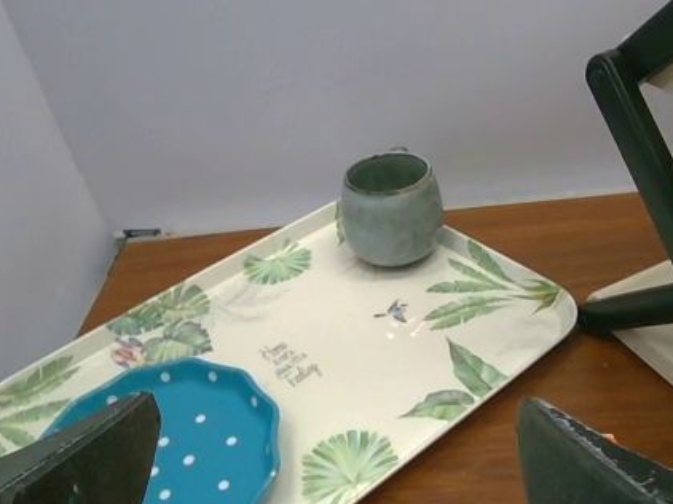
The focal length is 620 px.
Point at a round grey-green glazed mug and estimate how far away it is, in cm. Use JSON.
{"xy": [393, 206], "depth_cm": 53.8}
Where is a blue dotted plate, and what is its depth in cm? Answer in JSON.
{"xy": [216, 464], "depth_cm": 43.5}
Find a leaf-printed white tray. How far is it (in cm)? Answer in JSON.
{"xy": [370, 358], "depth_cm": 51.0}
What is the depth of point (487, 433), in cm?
44.7
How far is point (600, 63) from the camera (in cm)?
36.0
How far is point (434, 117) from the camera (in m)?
0.638
